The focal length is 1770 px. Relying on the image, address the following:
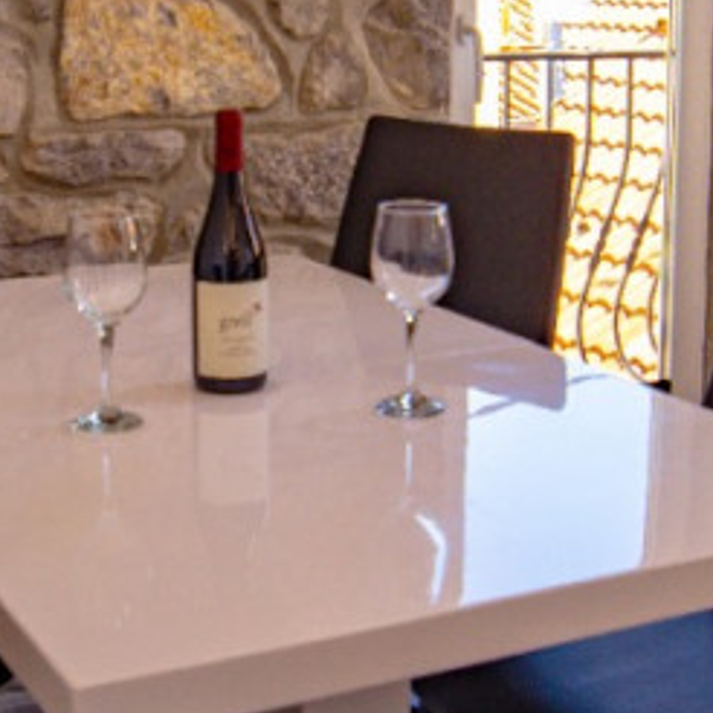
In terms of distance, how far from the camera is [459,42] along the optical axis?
362cm

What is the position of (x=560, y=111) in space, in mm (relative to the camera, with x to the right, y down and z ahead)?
(494, -592, 4251)

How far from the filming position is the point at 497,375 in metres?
1.93

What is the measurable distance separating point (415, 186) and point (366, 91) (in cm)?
48

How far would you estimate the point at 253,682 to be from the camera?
1.20 metres

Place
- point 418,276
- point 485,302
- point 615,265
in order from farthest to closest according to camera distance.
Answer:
1. point 615,265
2. point 485,302
3. point 418,276

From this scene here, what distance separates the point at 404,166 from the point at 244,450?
1080 millimetres

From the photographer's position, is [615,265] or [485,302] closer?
[485,302]

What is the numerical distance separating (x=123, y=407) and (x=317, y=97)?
134 centimetres

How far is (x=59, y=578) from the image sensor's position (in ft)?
4.32

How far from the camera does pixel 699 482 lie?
1.58 meters

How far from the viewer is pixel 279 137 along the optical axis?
2.97m

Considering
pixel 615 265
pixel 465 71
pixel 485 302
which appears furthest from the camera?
pixel 615 265

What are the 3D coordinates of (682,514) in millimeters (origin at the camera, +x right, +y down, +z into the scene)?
(271, 130, 1488)

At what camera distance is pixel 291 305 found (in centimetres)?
226

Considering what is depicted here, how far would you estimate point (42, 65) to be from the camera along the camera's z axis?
2.76 m

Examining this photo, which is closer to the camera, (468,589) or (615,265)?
(468,589)

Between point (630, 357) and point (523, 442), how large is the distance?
8.94 ft

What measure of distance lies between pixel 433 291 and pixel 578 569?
49cm

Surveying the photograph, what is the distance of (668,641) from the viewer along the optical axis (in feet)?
6.38

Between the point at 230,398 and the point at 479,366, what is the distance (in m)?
0.31

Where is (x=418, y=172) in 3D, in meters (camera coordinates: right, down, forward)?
(0.09, -0.27, 2.62)

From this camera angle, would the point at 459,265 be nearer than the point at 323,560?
No
